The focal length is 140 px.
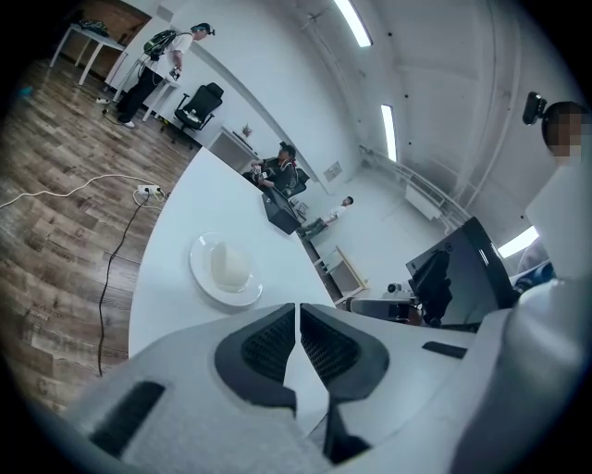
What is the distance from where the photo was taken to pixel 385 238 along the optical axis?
2819 mm

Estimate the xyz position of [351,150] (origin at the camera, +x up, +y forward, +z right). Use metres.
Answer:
(2.259, 3.212, 1.450)

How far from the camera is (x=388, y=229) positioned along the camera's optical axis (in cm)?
285.9

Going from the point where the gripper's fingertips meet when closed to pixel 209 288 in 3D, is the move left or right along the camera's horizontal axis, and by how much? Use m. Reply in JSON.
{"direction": "left", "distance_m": 0.134}

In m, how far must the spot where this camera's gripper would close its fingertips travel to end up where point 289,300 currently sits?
0.241

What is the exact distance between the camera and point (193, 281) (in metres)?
0.167

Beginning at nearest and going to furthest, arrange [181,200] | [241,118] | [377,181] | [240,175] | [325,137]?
[181,200] < [240,175] < [241,118] < [325,137] < [377,181]

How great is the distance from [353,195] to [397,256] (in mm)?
1977

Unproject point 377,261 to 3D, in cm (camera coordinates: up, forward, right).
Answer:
(-54.6, 273.9, 176.2)

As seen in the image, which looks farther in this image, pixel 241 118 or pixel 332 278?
pixel 332 278

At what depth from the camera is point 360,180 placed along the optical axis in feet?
12.177

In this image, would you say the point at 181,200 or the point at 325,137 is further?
the point at 325,137

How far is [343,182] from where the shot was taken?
3.976 m

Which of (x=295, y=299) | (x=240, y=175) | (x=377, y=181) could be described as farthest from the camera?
(x=377, y=181)

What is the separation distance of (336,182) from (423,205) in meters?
2.336

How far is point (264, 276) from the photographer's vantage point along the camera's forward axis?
1.022 ft

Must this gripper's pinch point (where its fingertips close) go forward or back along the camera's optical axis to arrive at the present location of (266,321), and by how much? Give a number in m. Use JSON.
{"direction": "back", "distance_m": 0.034}

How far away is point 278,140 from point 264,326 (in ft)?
10.704

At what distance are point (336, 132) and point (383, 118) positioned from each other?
4.317ft

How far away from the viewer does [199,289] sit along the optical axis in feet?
0.550

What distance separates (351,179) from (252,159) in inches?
120.34

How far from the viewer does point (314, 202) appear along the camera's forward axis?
13.450ft

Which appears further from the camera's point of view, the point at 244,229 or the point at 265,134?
the point at 265,134

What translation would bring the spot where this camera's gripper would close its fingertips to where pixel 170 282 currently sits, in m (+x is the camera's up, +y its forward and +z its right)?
(-0.006, 0.027, -0.166)

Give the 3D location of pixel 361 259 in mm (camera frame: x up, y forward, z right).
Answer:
(-527, 2952, 1464)

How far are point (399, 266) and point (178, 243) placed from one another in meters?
3.304

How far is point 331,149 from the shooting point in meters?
3.032
